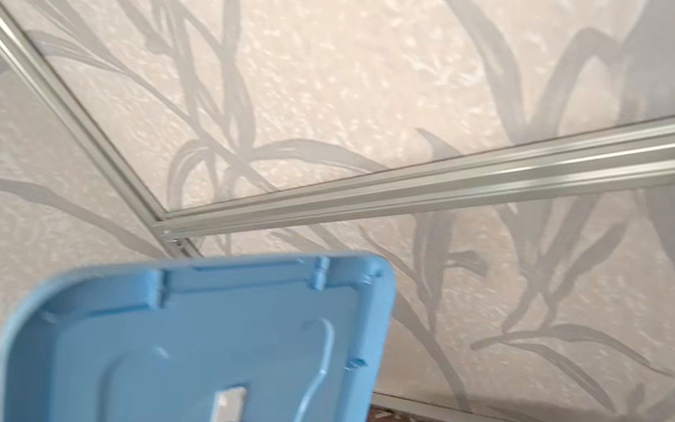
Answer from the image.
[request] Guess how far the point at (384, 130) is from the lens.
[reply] 0.480 metres
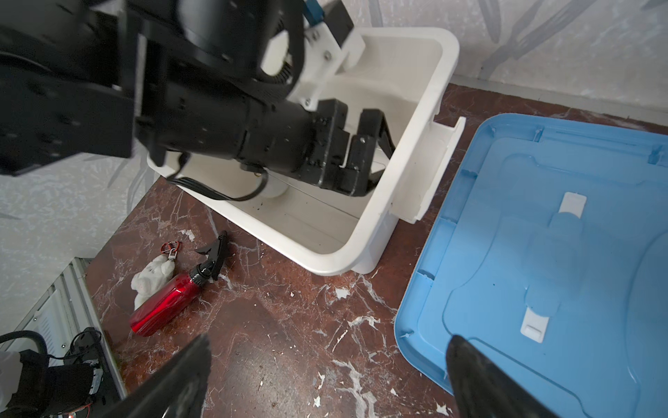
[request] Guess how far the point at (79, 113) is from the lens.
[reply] 0.108 metres
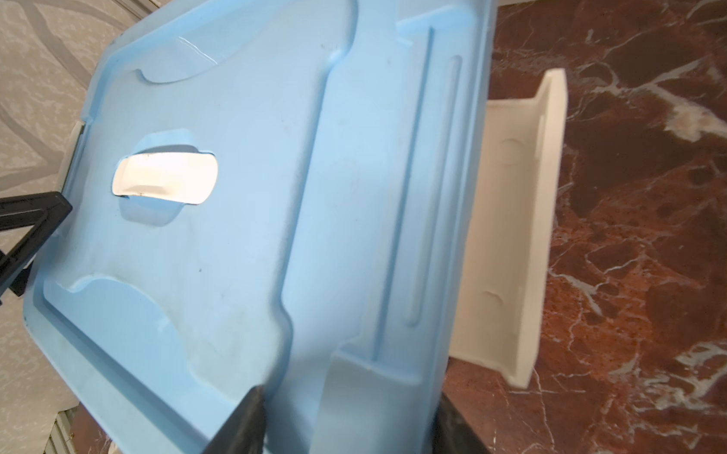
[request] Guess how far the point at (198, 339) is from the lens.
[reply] 0.113 metres
